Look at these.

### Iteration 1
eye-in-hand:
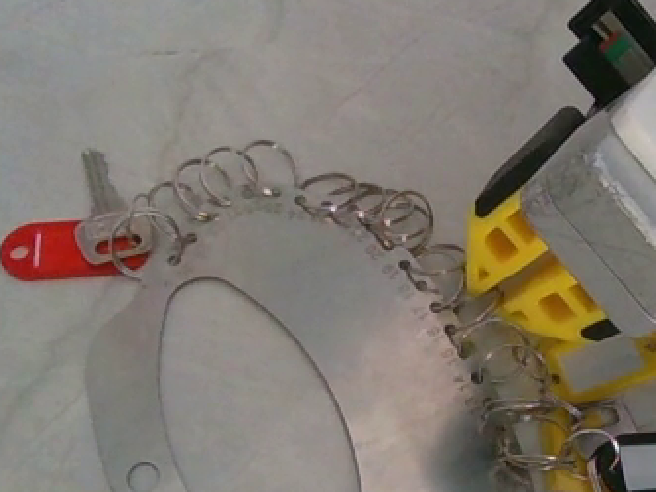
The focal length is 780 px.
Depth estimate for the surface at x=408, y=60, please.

33.3 cm

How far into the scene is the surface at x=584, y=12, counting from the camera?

21.0 cm

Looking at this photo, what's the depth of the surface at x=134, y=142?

30.1 cm

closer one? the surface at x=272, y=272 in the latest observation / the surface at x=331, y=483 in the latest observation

the surface at x=331, y=483 in the latest observation


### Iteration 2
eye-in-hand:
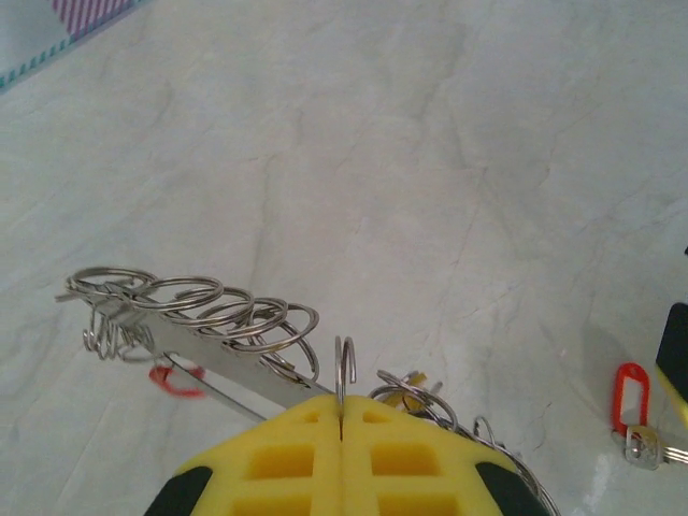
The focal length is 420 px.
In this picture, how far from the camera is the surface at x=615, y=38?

44.5 cm

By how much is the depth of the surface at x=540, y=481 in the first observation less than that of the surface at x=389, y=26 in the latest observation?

22.1 cm

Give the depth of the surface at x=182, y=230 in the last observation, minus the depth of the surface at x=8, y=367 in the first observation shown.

8.6 cm

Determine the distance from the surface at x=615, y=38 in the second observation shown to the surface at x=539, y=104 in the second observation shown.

14.4 cm

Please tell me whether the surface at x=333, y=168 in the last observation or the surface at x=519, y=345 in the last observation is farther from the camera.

the surface at x=333, y=168 in the last observation

